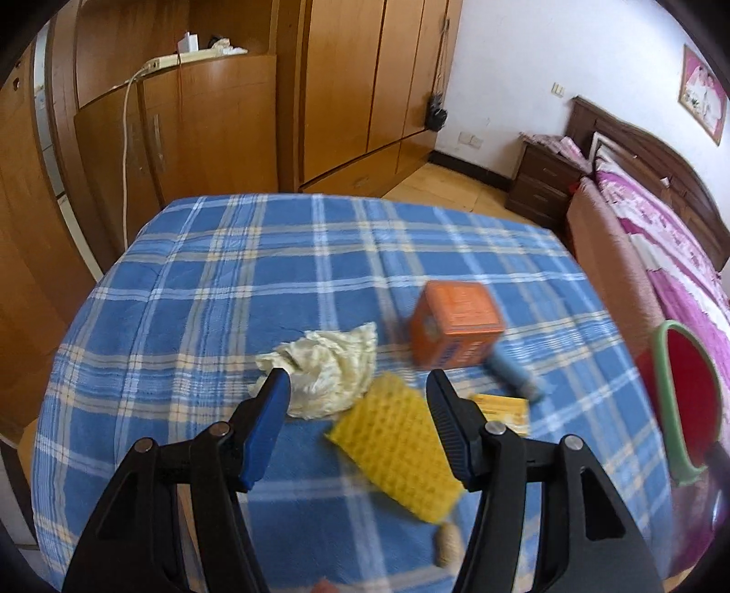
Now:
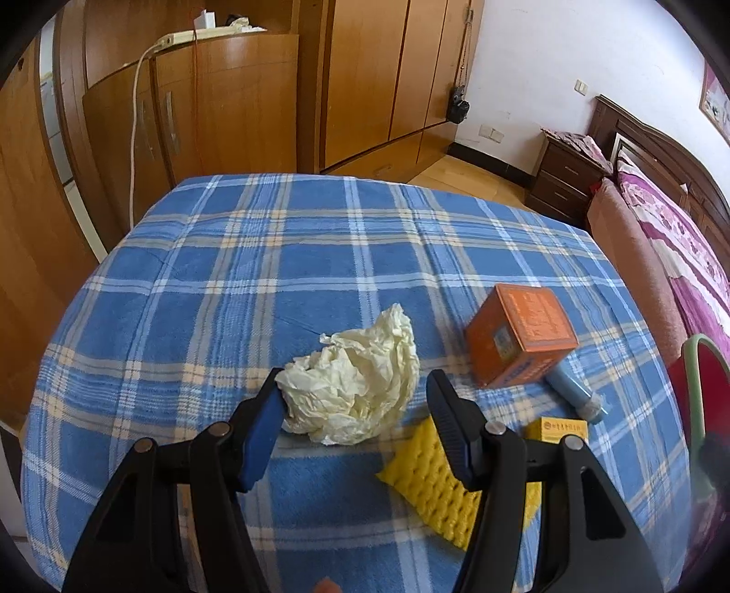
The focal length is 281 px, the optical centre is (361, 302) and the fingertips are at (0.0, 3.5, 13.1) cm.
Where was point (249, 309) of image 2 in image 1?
[229, 310]
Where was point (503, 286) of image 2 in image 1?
[434, 282]
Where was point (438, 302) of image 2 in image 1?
[386, 300]
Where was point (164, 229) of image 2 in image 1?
[158, 246]
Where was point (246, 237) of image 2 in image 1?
[227, 252]
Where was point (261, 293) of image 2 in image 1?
[239, 298]
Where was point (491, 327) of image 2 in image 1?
[423, 316]
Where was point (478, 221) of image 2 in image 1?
[433, 228]
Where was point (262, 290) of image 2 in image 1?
[240, 295]
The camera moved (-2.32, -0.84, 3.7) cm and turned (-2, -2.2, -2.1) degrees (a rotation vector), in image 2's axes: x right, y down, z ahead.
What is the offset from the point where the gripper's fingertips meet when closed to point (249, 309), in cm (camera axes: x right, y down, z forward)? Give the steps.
In image 1: (229, 310)
Lens distortion: small
Without the rotation = (229, 310) rotated by (2, 2.2, 2.1) degrees = (242, 296)
Shift in y = 296 - 309 = -13 px
Pixels from centre = 296 - 302 = -6 px
Depth = (focal length × move down - pixels from centre × move ahead) / shift = (281 × (-0.84) - (-6) × 3.7) / (-13) = (-236.04 - (-22.2)) / (-13) = -213.84 / (-13) = 16.4 cm
Right of the camera ≈ -7.0 cm
Down from the camera ≈ 0.5 cm
Offset = (right, down, depth) - fingertips = (-7.0, 0.5, 16.4) - (0.0, 3.5, 13.1) = (-7.0, -3.0, 3.3) cm
Between the fingers? no
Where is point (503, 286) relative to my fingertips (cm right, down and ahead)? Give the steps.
In image 1: (434, 282)
Lens distortion: too large to triangulate
Depth by eye ≈ 13.9 cm
Right of the camera ≈ 7.8 cm
Down from the camera ≈ -0.8 cm
Offset = (right, down, depth) - fingertips = (7.8, -0.8, 13.9) - (0.0, 3.5, 13.1) = (7.8, -4.3, 0.8) cm
Between the fingers? no
